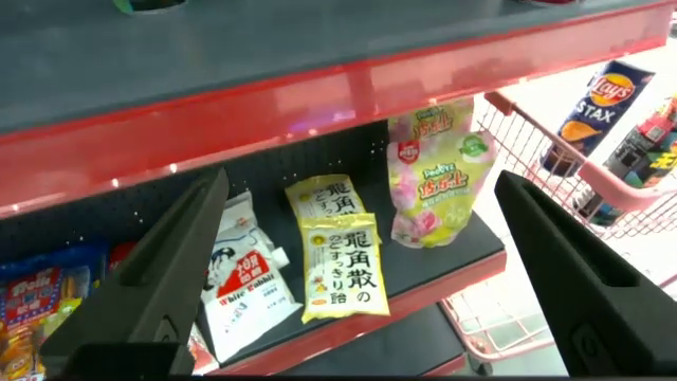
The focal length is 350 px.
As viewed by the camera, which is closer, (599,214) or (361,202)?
(599,214)

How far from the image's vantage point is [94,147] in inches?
7.38

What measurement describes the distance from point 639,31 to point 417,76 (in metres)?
0.22

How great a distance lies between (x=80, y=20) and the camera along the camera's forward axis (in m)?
0.28

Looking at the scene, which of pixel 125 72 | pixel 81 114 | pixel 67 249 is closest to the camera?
pixel 81 114

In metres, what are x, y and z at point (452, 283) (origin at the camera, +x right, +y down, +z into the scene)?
(0.196, 0.145, 0.592)

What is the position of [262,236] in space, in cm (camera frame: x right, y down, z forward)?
(-12.8, 6.6, 59.6)

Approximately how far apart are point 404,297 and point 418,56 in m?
0.42

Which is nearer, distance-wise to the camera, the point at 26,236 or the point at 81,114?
the point at 81,114

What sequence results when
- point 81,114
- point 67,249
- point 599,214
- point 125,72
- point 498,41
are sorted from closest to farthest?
point 81,114 < point 125,72 < point 498,41 < point 599,214 < point 67,249

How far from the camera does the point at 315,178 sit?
2.319 ft

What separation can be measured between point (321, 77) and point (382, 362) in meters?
0.82

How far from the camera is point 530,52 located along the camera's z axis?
10.40 inches

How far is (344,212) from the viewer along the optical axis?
0.64 m

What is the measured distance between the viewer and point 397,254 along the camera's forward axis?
2.000 feet

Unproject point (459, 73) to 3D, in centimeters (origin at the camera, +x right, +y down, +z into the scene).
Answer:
(8.8, -9.0, 24.8)

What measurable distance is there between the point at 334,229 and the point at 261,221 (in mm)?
142

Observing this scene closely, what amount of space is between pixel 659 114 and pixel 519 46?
1.048 ft

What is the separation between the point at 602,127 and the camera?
1.758ft

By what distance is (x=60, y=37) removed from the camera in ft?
0.84

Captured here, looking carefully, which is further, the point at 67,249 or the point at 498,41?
the point at 67,249

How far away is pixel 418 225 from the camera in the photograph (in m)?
0.57

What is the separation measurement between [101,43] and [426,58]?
0.23 m
